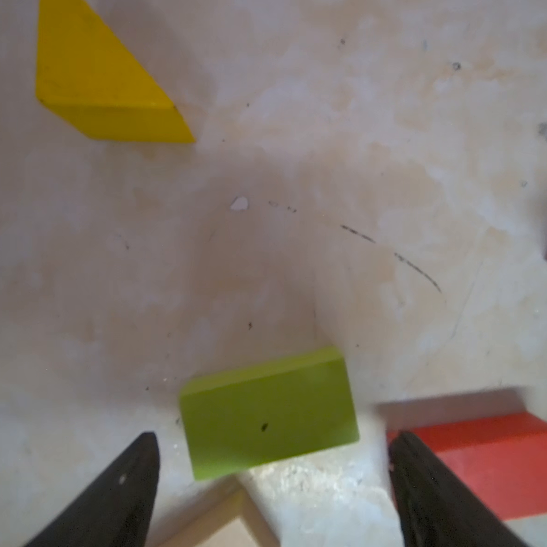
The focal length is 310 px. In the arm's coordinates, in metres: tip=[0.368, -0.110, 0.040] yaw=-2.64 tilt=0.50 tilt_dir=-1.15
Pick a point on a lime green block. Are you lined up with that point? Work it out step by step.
Lime green block: at (270, 415)
Where the gripper would land: (272, 433)
Offset right in the picture ≈ 0.000 m
Offset up in the picture ≈ 0.006 m
Picture right, in the arm's axes = (cos(yaw), sin(yaw)) = (cos(-2.64), sin(-2.64)) = (-0.877, -0.481)
Picture up, in the arm's axes = (-sin(yaw), cos(yaw)) = (0.481, -0.877)
Move = offset right × picture right + offset up × picture up = 0.000 × (-0.877, -0.481) + 0.006 × (0.481, -0.877) = (0.003, -0.005) m
Target = tip + move = (0.368, -0.110) + (0.003, -0.005) = (0.371, -0.115) m
Distance to move = √(0.003² + (-0.005)²) = 0.006 m
Lined up (within 0.02 m)? 0.006 < 0.02, so yes
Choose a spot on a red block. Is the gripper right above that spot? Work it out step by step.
Red block: at (499, 461)
Where the gripper would land: (272, 433)
Offset right in the picture ≈ 0.084 m
Offset up in the picture ≈ -0.014 m
Picture right, in the arm's axes = (cos(yaw), sin(yaw)) = (cos(-2.64), sin(-2.64)) = (-0.877, -0.481)
Picture up, in the arm's axes = (-sin(yaw), cos(yaw)) = (0.481, -0.877)
Move = offset right × picture right + offset up × picture up = 0.084 × (-0.877, -0.481) + (-0.014) × (0.481, -0.877) = (-0.080, -0.028) m
Target = tip + move = (0.368, -0.110) + (-0.080, -0.028) = (0.288, -0.138) m
Distance to move = √((-0.080)² + (-0.028)²) = 0.085 m
Lined up (within 0.02 m)? 0.085 ≥ 0.02, so no
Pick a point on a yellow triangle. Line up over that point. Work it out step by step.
Yellow triangle: at (99, 80)
Where the gripper would land: (272, 433)
Offset right in the picture ≈ -0.052 m
Offset up in the picture ≈ 0.105 m
Picture right, in the arm's axes = (cos(yaw), sin(yaw)) = (cos(-2.64), sin(-2.64)) = (-0.877, -0.481)
Picture up, in the arm's axes = (-sin(yaw), cos(yaw)) = (0.481, -0.877)
Move = offset right × picture right + offset up × picture up = -0.052 × (-0.877, -0.481) + 0.105 × (0.481, -0.877) = (0.096, -0.067) m
Target = tip + move = (0.368, -0.110) + (0.096, -0.067) = (0.464, -0.177) m
Distance to move = √(0.096² + (-0.067)²) = 0.117 m
Already lined up (within 0.02 m)? 0.117 ≥ 0.02, so no
